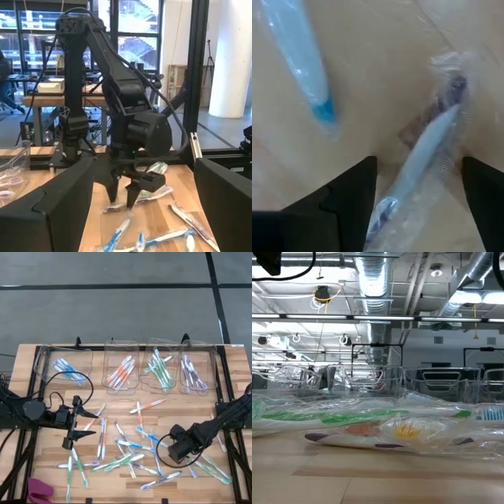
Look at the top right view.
- If I wanted my jaws lined up with the blue-tipped wrapped toothbrush at 300,60, how far would I slide sideways?
- Left by 50 millimeters
- In the gripper frame, what's the up/down move from the current aim to the blue-tipped wrapped toothbrush at 300,60?
- Up by 49 millimeters
